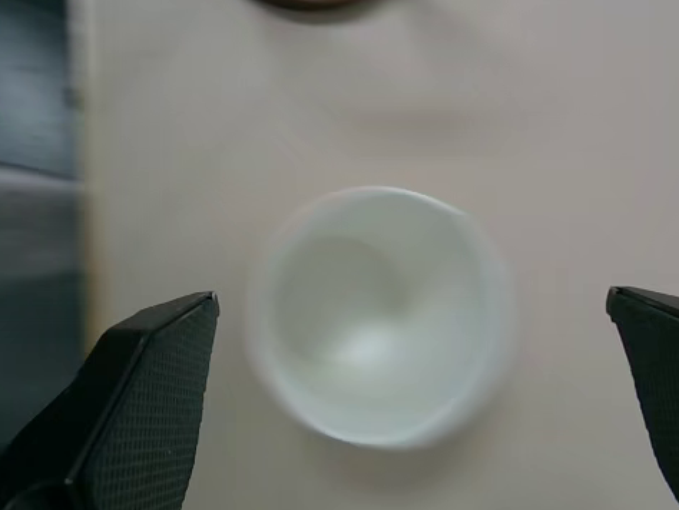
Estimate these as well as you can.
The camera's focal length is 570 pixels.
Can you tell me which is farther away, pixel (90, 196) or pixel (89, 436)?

Pixel (90, 196), I'd say.

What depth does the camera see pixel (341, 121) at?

Somewhere near 24.5 centimeters.

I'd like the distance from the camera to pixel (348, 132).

It's 24.5 centimeters away.

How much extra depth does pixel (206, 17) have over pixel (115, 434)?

About 17.3 centimeters further away.

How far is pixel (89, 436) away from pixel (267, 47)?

Approximately 21.0 centimeters.

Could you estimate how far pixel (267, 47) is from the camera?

24.2 centimeters from the camera.

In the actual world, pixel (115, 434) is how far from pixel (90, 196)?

About 18.5 centimeters.

